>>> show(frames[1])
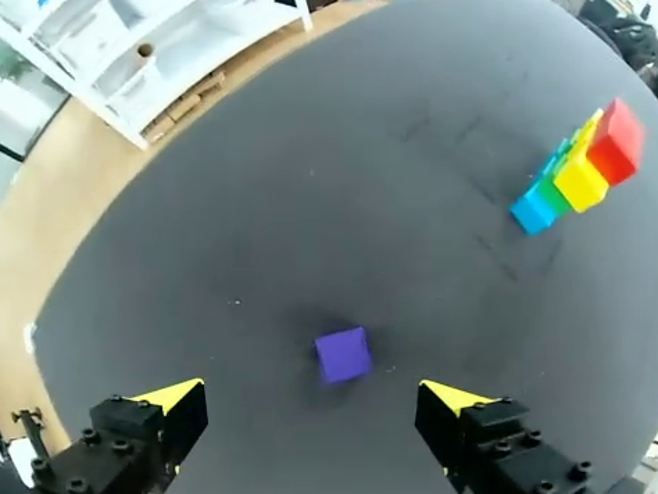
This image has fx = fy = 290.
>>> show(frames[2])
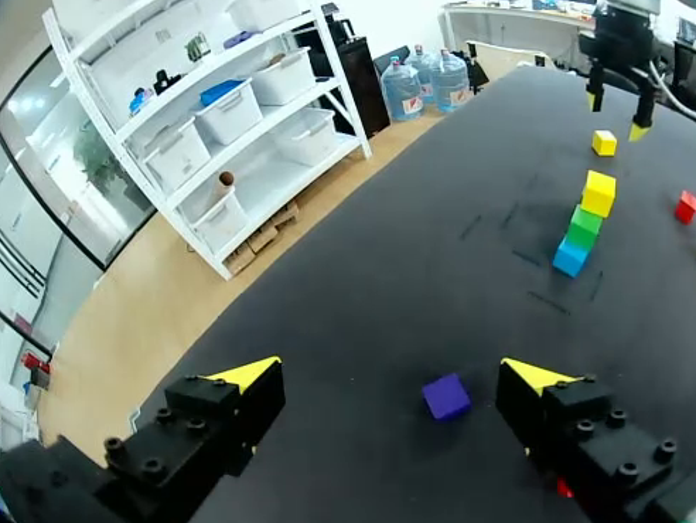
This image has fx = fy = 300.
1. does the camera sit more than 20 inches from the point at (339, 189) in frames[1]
No.
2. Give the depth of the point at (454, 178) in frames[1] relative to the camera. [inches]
Looks like 9.0 inches.
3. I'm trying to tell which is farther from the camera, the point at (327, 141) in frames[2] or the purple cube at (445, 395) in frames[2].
The farther one is the point at (327, 141) in frames[2].
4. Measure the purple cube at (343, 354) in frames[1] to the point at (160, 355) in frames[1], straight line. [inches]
Around 6.6 inches, point to point.
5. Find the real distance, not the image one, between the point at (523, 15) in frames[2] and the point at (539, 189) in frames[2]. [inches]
Around 95.1 inches.
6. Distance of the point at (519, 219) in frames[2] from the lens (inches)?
Maybe 12.2 inches.
